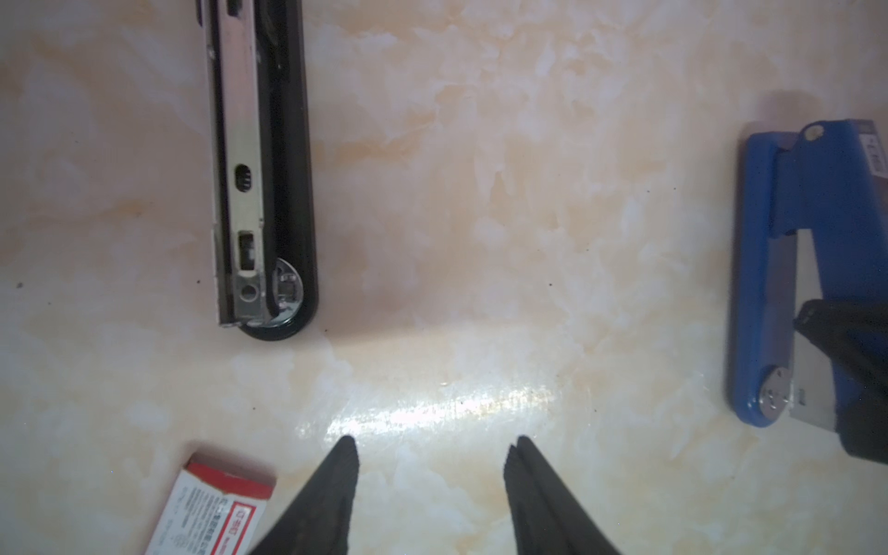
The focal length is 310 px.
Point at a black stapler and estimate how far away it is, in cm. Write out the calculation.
Pixel: (263, 226)
Endpoints: (212, 171), (310, 165)
Size in the image = √((310 - 212)² + (171 - 165)²) = 98 px
Actual size ≈ 3.6 cm
Distance = focal length × actual size / size in the image = 310 × 3.6 / 98 = 11.4 cm
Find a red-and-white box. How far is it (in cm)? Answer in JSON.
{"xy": [217, 502], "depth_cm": 13.5}
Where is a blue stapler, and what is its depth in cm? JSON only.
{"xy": [793, 174], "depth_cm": 14.9}
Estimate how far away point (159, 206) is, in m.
0.13
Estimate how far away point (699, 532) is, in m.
0.19
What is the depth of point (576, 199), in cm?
15.8
